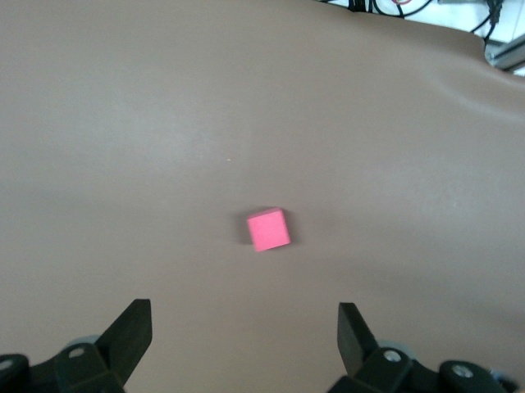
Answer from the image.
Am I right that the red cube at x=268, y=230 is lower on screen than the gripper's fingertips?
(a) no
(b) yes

a

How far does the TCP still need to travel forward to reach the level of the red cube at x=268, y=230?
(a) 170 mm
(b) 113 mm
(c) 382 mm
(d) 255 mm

c

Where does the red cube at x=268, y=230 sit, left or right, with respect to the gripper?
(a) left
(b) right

b

